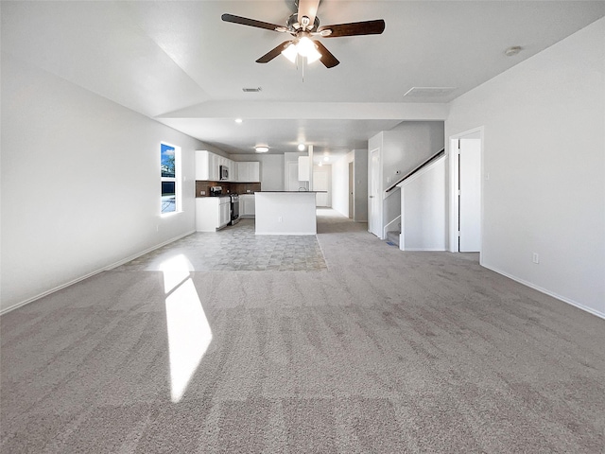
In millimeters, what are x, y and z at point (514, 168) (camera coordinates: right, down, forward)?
(2574, -705, 4004)

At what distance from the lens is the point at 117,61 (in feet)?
12.1

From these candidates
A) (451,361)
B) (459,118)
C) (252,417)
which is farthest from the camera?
(459,118)

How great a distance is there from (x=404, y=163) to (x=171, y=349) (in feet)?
20.7

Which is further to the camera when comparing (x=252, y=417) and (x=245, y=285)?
(x=245, y=285)

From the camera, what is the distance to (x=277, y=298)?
3.34 meters

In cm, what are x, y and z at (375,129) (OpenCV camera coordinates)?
(152, -203, 685)

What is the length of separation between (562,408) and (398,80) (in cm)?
411

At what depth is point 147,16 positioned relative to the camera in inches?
112

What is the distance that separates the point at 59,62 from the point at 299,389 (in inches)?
152

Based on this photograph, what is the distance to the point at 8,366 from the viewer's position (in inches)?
80.6

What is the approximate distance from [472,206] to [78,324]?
18.7 ft

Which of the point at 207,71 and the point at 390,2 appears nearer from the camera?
the point at 390,2

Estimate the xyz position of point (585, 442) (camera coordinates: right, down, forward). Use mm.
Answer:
(1211, 920, 1412)

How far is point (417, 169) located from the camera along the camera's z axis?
22.4ft

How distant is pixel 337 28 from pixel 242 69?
6.44 ft

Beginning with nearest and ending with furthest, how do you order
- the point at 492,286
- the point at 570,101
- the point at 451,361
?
the point at 451,361 < the point at 570,101 < the point at 492,286

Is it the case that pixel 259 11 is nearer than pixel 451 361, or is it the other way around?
pixel 451 361

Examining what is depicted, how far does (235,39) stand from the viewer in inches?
130

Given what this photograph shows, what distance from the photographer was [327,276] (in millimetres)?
4176

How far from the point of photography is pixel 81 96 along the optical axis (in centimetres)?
397

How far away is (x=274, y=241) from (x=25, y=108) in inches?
179

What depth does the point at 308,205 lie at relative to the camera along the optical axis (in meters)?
7.95
